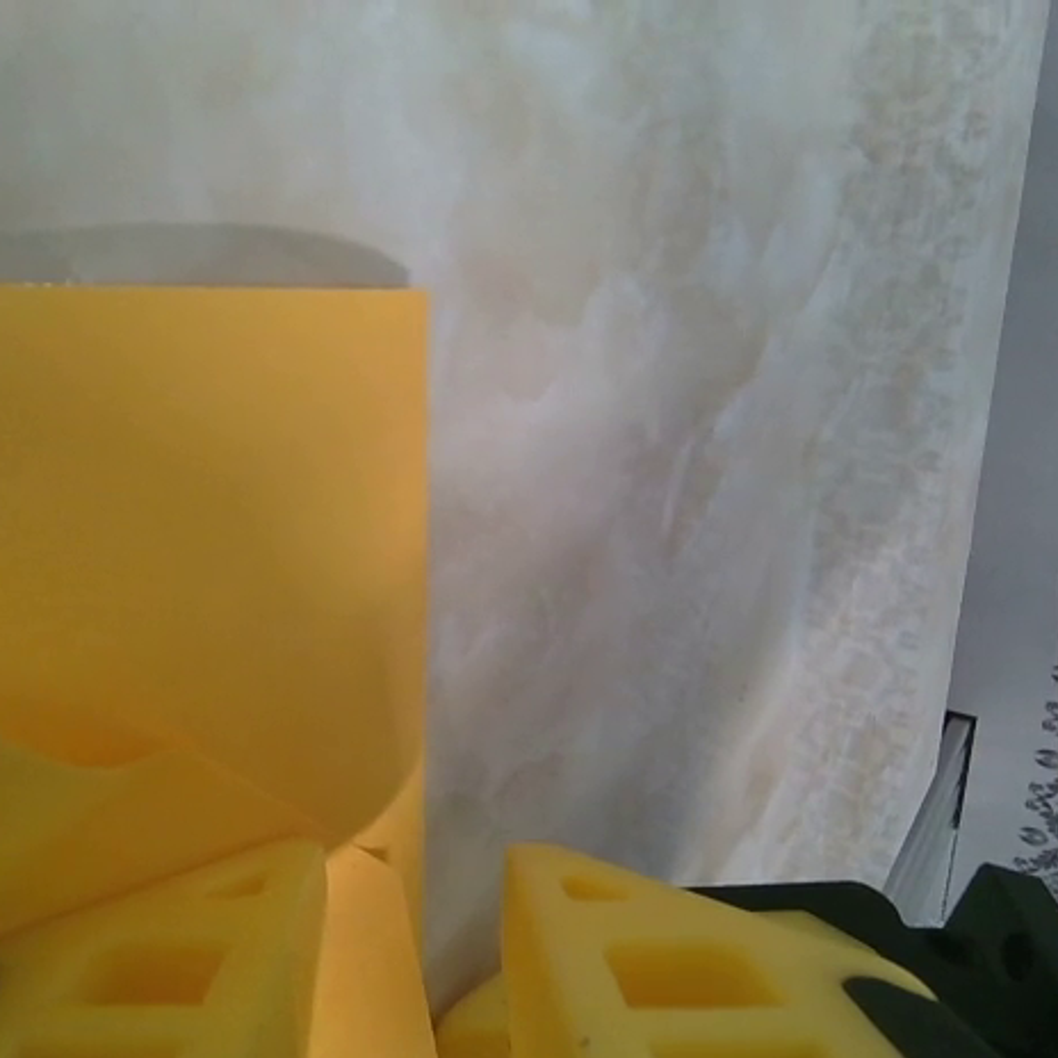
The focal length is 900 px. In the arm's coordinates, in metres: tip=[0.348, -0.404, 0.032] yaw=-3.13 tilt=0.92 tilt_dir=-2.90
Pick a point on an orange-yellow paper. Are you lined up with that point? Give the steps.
Orange-yellow paper: pixel (60, 564)
Spot straight below the gripper: (330, 841)
Gap right in the image ≈ -0.028 m
Gap up in the image ≈ 0.038 m
Image right, in the arm's axes = (cos(yaw), sin(yaw)) = (cos(-3.13), sin(-3.13)) = (-1.000, -0.012)
Image up, in the arm's axes = (-sin(yaw), cos(yaw)) = (0.012, -1.000)
Move = gap right × image right + gap up × image up = -0.028 × (-1.000, -0.012) + 0.038 × (0.012, -1.000) = (0.028, -0.038) m
New position = tip + move = (0.348, -0.404) + (0.028, -0.038) = (0.376, -0.442) m
Distance to move = √(0.028² + (-0.038)²) = 0.047 m
Lined up (within 0.02 m)? 0.047 ≥ 0.02, so no
